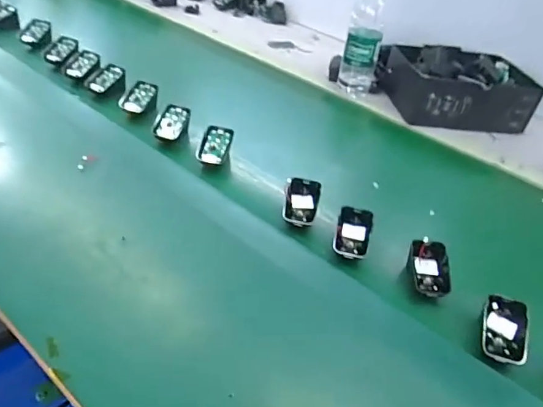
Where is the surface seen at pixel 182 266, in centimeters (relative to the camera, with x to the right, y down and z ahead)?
(-12.0, 8.7, 58.8)

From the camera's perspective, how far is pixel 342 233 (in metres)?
0.559

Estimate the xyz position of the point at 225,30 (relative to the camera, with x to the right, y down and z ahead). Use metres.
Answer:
(-0.119, -0.440, 1.155)

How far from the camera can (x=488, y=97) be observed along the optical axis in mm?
806

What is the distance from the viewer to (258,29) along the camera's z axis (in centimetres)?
116.9

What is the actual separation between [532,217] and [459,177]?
190 millimetres

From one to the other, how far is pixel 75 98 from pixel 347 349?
25.20 inches

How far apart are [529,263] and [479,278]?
0.420ft

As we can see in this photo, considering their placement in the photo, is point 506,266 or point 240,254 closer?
point 240,254

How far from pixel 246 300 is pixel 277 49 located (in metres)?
0.716

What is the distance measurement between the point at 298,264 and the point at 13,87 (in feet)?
2.101

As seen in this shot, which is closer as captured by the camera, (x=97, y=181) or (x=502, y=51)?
(x=97, y=181)

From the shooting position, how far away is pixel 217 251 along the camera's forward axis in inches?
23.24

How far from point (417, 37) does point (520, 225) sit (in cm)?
54.1

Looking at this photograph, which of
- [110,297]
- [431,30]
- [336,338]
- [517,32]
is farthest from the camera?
[431,30]

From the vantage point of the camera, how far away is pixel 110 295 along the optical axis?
0.568 metres

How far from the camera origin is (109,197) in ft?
1.991

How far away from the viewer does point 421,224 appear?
1.019 m

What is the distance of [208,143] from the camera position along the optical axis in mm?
669

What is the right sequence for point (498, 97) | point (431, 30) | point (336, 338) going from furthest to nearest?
point (431, 30)
point (498, 97)
point (336, 338)

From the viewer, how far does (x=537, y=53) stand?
0.853m

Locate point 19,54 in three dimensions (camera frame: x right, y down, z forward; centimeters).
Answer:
(-49.9, -29.2, 88.9)

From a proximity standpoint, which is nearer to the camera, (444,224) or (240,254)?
(240,254)
